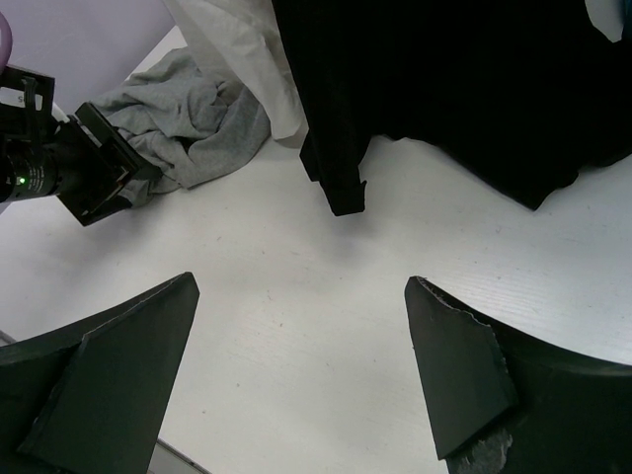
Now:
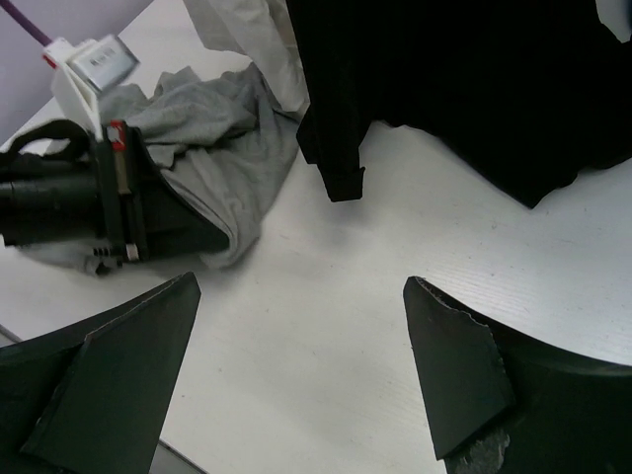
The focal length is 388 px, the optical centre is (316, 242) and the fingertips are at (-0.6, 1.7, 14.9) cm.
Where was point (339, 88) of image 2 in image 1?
[332, 108]
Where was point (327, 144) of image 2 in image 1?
[326, 162]
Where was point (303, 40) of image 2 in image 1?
[296, 65]
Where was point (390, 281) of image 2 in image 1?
[399, 290]
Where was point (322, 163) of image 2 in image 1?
[323, 180]
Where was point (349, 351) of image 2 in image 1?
[361, 360]
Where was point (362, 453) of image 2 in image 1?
[377, 459]
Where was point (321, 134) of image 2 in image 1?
[320, 153]
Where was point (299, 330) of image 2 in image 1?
[312, 342]
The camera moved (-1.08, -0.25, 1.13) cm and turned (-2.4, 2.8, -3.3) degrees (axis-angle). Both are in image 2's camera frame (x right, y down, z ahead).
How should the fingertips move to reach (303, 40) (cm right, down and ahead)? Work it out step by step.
Match in image 1: (296, 65)
Lens distortion: small
With the camera's turn undone = (296, 65) rotated by (2.4, -2.8, 3.3) degrees = (287, 43)
Disparity in x = 287 - 303 = -16 px
Pixels from centre = 287 - 316 = -29 px
Depth = (focal length * move right - pixels from centre * move ahead) / disparity = (388 * (-1.08) - (-29) * 1.13) / (-16) = (-419.04 - (-32.77)) / (-16) = -386.27 / (-16) = 24.1 cm
Right of the camera: about -0.8 cm
Down from the camera: about -12.7 cm
From the fingertips = (right, down, depth) - fingertips = (-0.8, -12.7, 24.1) - (-0.6, 1.7, 14.9) = (-0.2, -14.4, 9.2) cm
Between the fingers? no
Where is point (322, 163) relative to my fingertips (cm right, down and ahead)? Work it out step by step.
Match in image 1: (323, 180)
Lens distortion: small
With the camera's turn undone = (323, 180) rotated by (2.4, -2.8, 3.3) degrees = (308, 163)
Disparity in x = 308 - 322 = -14 px
Pixels from centre = 308 - 316 = -8 px
Depth = (focal length * move right - pixels from centre * move ahead) / disparity = (388 * (-1.08) - (-8) * 1.13) / (-14) = (-419.04 - (-9.04)) / (-14) = -410 / (-14) = 29.3 cm
Right of the camera = (x - centre x) * depth / focal length = (322 - 316) * 29.3 / 388 = 0.5 cm
Down from the camera = (y - centre y) * depth / focal length = (163 - 242) * 29.3 / 388 = -6.0 cm
From the fingertips = (right, down, depth) - fingertips = (0.5, -6.0, 29.3) - (-0.6, 1.7, 14.9) = (1.1, -7.7, 14.4) cm
Between the fingers? no
